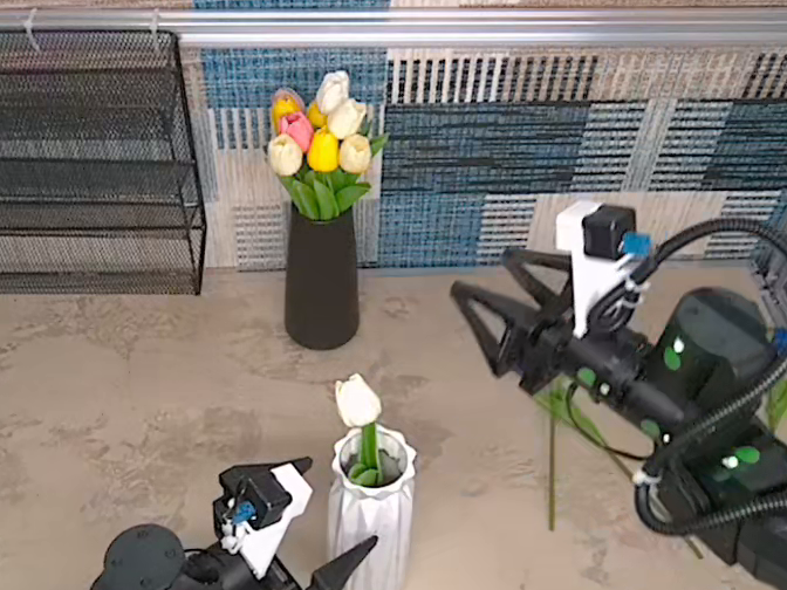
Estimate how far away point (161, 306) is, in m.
1.198
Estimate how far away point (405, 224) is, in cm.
123.2
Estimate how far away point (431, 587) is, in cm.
94.8
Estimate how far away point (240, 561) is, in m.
0.706
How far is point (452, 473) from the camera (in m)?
1.046
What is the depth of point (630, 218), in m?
0.614
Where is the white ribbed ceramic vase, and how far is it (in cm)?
(381, 514), 77.0 cm
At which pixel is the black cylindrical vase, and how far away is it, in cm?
(322, 260), 108.0 cm
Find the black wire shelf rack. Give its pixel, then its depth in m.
(102, 191), 1.172 m
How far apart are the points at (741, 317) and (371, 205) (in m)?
0.679
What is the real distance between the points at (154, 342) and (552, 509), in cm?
54.5
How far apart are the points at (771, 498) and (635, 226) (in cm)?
20.1
